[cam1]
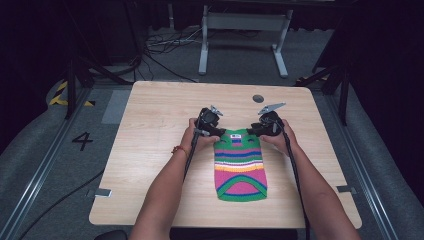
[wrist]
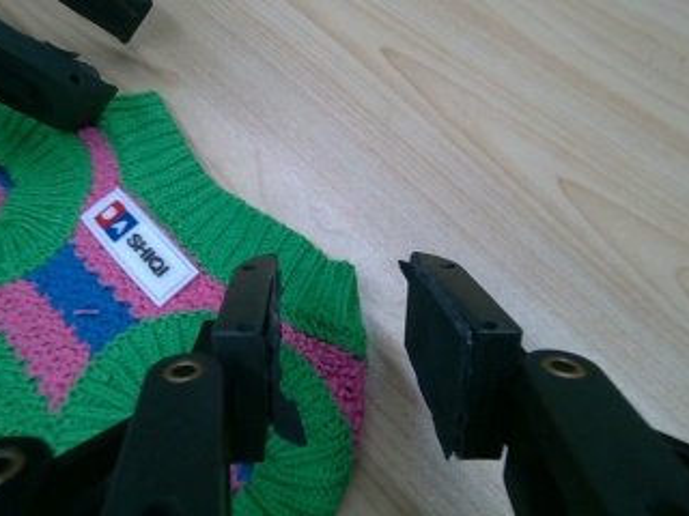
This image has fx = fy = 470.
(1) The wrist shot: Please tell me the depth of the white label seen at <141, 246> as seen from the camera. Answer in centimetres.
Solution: 11.8
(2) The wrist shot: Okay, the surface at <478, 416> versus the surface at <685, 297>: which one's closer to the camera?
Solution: surface at <478, 416>
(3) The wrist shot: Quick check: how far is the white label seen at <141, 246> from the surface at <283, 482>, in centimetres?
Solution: 6.9
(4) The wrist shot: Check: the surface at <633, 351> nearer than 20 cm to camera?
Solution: Yes.
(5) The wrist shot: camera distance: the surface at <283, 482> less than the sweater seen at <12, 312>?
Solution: Yes.
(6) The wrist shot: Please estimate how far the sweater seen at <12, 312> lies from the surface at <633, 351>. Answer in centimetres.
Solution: 16.0
